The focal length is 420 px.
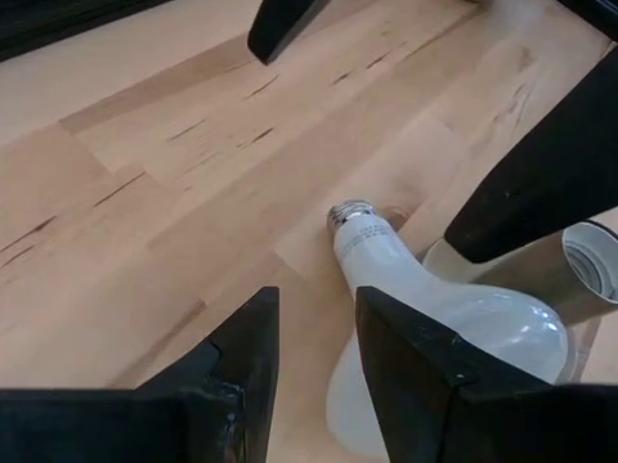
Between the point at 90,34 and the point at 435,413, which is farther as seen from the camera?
the point at 90,34

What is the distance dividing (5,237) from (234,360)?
0.161 metres

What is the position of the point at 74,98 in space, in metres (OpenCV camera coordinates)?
(-0.132, -0.075, 0.225)

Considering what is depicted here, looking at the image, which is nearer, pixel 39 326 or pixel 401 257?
pixel 39 326

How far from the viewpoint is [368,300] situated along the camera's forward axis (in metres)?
0.096

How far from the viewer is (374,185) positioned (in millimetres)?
270

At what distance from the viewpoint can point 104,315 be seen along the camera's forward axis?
16.9 centimetres

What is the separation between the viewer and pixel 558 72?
0.426 m

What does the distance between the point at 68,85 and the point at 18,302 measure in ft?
0.436

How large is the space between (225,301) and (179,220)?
4.9 cm

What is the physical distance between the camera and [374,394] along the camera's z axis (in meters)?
0.092

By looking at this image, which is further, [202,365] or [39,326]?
[39,326]

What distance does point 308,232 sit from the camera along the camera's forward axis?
0.233 meters

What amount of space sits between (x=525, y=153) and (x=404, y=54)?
312mm

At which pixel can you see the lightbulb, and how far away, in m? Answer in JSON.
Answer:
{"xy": [514, 331], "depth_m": 0.163}

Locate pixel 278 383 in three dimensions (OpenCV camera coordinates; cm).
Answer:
(-1.3, 6.7, 18.1)

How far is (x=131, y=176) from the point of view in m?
0.211

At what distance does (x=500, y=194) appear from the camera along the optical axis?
84 millimetres
